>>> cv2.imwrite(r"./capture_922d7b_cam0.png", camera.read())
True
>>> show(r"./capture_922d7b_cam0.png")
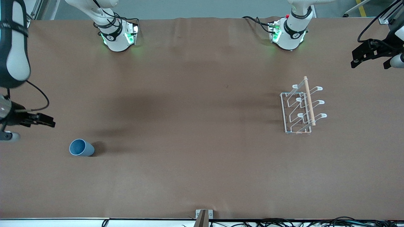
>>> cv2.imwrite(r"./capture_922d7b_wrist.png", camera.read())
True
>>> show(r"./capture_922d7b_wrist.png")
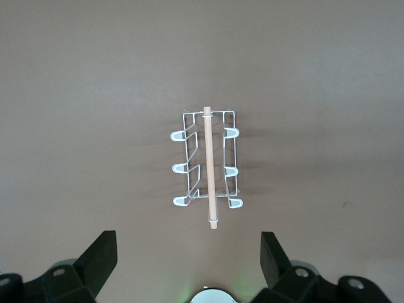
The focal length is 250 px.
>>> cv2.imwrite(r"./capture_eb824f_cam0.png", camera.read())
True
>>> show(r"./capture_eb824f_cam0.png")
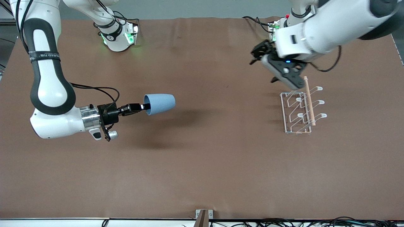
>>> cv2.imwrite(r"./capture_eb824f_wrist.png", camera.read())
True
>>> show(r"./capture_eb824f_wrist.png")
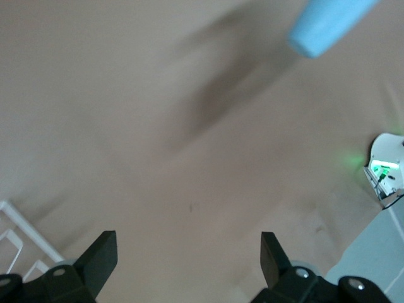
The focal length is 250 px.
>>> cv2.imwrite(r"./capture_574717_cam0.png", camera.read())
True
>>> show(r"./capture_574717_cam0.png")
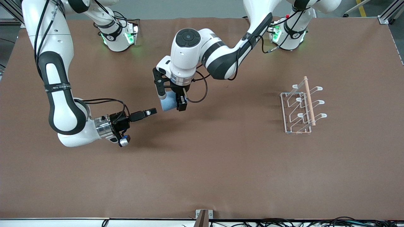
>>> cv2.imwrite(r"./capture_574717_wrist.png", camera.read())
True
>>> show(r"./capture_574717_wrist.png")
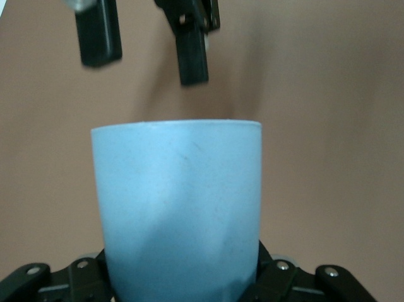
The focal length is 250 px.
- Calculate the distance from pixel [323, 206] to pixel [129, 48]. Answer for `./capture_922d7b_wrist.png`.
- Approximately 26.4 in
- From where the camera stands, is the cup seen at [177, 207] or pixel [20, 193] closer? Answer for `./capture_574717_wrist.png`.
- The cup seen at [177, 207]
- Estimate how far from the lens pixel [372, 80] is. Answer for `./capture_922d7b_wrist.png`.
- Approximately 24.0 in
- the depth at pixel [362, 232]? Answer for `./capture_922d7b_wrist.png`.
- Approximately 26.9 in
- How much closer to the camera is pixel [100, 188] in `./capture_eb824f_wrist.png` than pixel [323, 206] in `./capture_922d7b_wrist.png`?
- 4.7 in
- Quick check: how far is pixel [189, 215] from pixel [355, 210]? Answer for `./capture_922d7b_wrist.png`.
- Approximately 18.2 in
